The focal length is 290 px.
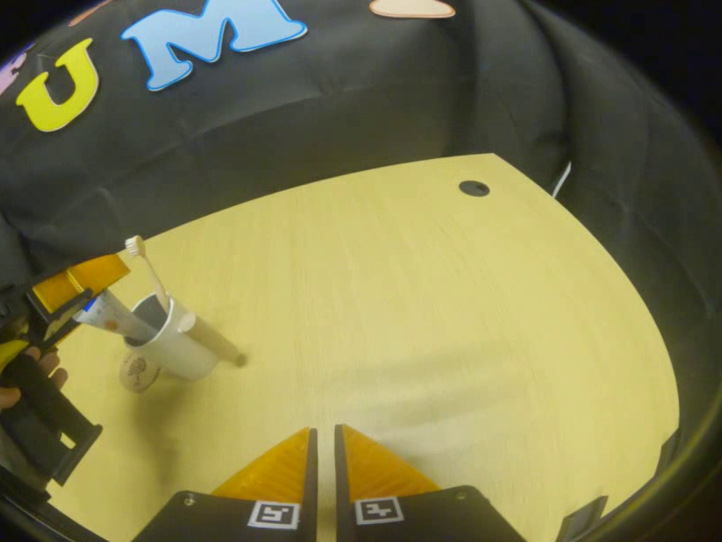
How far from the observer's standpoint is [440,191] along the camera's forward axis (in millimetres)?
498

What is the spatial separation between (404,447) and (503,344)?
0.533 ft

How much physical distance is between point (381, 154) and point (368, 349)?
471mm

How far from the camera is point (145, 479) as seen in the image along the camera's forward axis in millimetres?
180

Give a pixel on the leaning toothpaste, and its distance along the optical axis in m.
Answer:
(110,314), 0.187 m

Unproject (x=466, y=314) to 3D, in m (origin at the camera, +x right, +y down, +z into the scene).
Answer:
(0.125, 0.054, 0.314)

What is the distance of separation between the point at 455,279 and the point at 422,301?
0.190ft

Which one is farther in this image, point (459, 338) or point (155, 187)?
point (155, 187)

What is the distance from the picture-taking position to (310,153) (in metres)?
0.553

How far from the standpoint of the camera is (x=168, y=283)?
1.414ft

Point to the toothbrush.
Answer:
(145, 269)

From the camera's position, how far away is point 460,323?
1.008 ft

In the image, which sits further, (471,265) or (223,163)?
(223,163)

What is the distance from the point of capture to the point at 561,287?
318 mm

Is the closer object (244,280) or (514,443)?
(514,443)

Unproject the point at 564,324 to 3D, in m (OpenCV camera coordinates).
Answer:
(0.255, 0.065, 0.281)

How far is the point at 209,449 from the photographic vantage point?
0.736ft

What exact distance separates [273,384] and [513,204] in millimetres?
493

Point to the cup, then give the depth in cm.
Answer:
[178, 348], 24.7 cm

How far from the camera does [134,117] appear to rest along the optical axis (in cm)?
39.4

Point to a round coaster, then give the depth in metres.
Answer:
[138, 372], 0.296 metres
